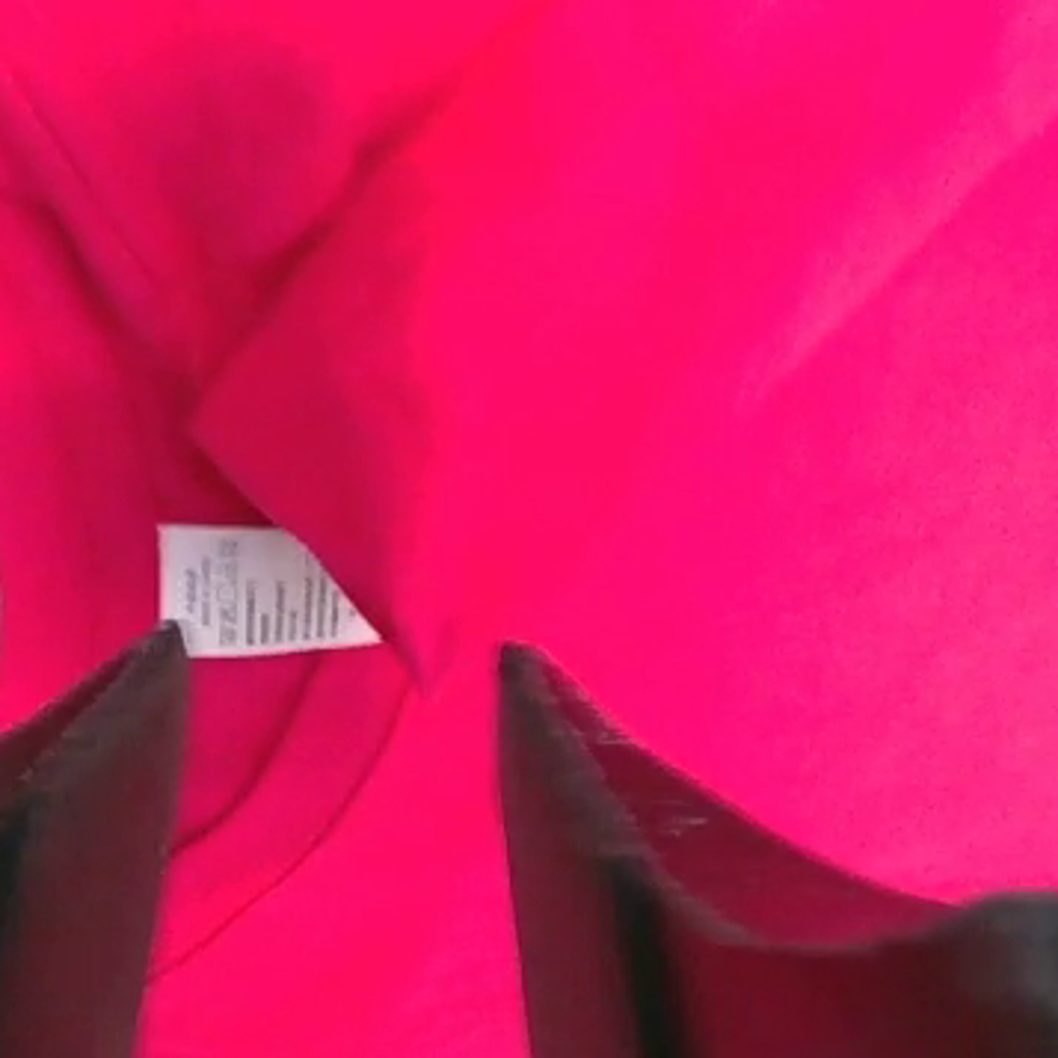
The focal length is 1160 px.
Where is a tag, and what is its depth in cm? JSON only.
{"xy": [250, 594], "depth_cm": 21.4}
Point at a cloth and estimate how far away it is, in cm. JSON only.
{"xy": [742, 253], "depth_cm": 21.5}
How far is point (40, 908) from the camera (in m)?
0.088
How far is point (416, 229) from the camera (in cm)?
19.7
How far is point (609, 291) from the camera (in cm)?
21.0
